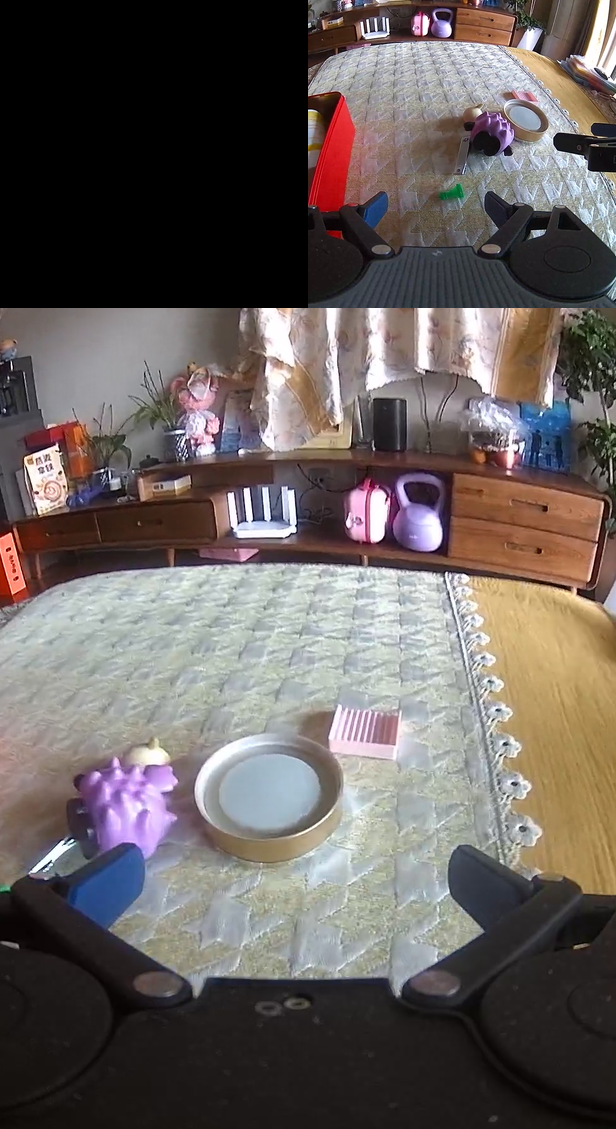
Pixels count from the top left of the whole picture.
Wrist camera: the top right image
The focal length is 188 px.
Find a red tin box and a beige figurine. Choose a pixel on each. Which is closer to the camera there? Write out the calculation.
Red tin box: at (335, 155), depth ≈ 17.3 cm
Beige figurine: at (472, 112), depth ≈ 24.7 cm
Comparison: 17.3 < 24.7
Answer: red tin box
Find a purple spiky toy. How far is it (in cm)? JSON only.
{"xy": [491, 133], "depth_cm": 20.4}
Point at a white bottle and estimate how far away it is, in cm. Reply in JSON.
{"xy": [308, 138], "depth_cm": 16.9}
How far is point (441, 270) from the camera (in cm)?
5.0
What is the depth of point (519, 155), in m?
0.234
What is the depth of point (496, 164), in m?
0.224
